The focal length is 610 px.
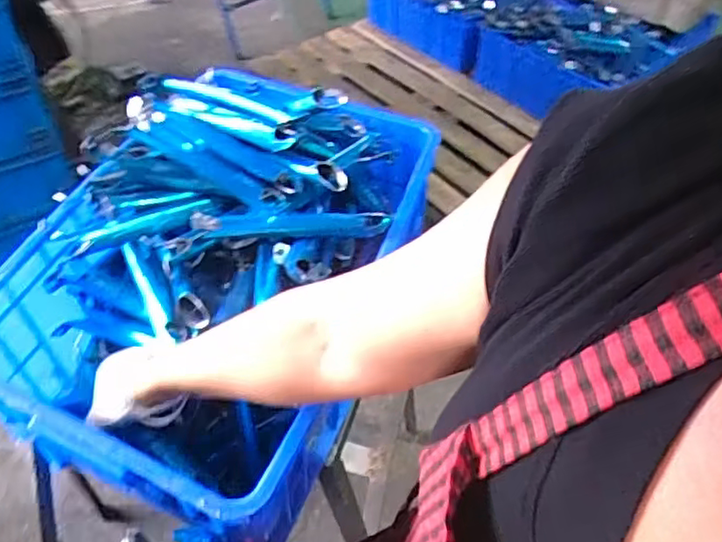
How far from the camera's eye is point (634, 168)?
206 millimetres

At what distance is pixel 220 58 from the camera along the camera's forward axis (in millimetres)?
2500

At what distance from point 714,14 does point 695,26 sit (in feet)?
0.234

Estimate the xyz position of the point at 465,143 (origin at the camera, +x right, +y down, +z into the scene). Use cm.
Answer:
(31.7, -39.1, 185.3)

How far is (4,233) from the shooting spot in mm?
1386

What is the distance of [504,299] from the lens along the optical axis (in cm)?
25.0

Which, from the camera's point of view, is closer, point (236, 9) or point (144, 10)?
point (236, 9)

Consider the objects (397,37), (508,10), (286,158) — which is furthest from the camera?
(397,37)

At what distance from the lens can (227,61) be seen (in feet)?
8.186

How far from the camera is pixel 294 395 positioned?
1.462 ft

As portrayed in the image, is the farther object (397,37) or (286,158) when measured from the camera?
(397,37)

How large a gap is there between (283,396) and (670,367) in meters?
0.310

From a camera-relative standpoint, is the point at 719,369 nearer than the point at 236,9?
Yes

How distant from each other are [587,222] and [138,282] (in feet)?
1.794

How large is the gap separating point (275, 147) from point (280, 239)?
0.098 m

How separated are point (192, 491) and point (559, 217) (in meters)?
0.394

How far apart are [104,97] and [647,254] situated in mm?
2292

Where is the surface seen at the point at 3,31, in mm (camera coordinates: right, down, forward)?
(-660, -443, 1111)

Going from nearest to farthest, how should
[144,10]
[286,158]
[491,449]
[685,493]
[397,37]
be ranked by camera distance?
[685,493], [491,449], [286,158], [397,37], [144,10]

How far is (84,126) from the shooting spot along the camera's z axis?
1.852 meters

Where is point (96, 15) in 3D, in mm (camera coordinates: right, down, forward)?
(-1041, -1006, 2367)

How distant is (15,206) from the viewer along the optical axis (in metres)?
1.364

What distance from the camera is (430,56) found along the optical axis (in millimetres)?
2079
